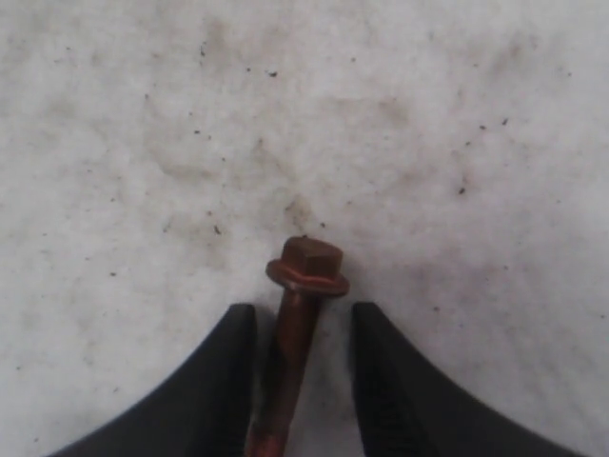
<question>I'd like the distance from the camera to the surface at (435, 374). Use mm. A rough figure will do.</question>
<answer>84</answer>
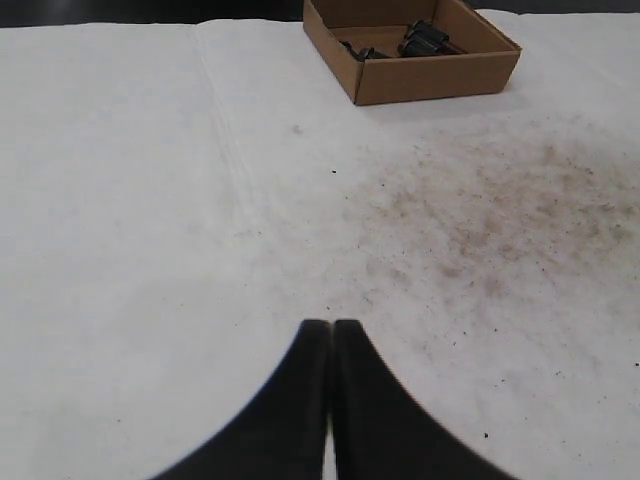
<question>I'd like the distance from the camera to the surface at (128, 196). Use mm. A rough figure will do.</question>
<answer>305</answer>
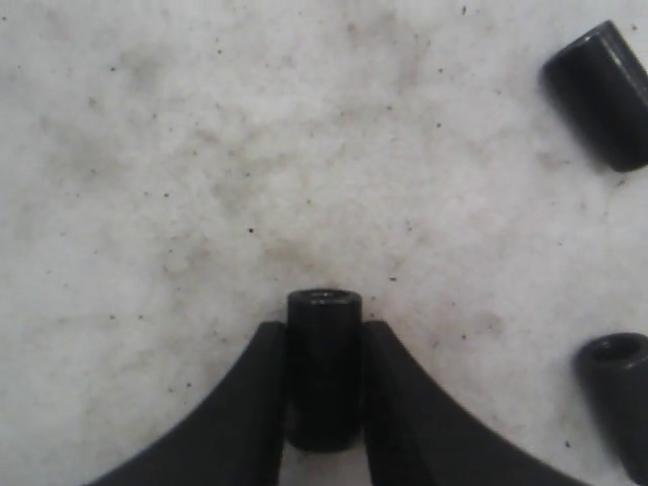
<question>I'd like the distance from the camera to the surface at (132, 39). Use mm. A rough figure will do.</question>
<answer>119</answer>
